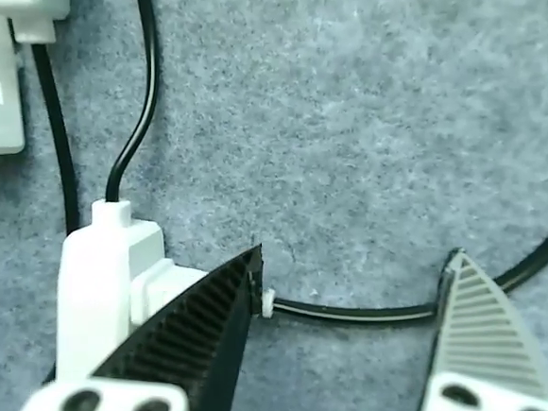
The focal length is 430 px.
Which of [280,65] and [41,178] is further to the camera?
[41,178]

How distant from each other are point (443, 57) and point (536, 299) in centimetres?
6.8

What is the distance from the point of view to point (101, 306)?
117mm

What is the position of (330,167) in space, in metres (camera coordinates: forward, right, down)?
(0.121, 0.016, -0.011)

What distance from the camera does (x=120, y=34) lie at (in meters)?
0.131

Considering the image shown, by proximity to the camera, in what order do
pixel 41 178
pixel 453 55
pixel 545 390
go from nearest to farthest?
pixel 545 390 → pixel 453 55 → pixel 41 178

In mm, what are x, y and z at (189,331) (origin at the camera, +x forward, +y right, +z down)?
(95, -19, 28)

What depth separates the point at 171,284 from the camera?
12.0 cm

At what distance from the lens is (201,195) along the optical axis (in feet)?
0.434

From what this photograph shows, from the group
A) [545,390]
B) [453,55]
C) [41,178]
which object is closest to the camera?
[545,390]

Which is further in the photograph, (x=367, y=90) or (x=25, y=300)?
(x=25, y=300)

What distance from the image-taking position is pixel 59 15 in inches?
4.98

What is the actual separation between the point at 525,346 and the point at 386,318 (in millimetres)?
40

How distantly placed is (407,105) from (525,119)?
0.095 ft

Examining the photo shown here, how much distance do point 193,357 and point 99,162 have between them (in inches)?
3.08

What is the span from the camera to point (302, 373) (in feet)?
0.436

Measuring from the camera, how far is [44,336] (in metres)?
0.156

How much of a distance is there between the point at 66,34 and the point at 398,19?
10.0cm

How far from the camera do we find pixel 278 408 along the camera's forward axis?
0.449 ft

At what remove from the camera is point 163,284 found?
119mm

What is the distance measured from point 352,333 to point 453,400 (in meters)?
0.054

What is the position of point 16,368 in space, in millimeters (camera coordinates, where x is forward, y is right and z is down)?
(161, -95, 60)
